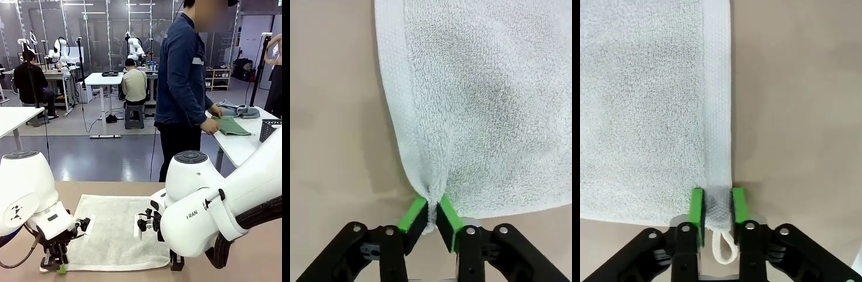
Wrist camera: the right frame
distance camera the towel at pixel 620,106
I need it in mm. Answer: About 136 mm from the camera.
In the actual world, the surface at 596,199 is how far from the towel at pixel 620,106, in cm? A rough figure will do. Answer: Roughly 9 cm in a straight line.
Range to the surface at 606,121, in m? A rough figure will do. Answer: The camera is 0.14 m from the surface at 606,121.
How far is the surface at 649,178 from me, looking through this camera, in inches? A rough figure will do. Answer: Estimated at 6 in.
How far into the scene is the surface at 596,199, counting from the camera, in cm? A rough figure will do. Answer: Somewhere near 16 cm.
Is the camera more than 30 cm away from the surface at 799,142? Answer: no
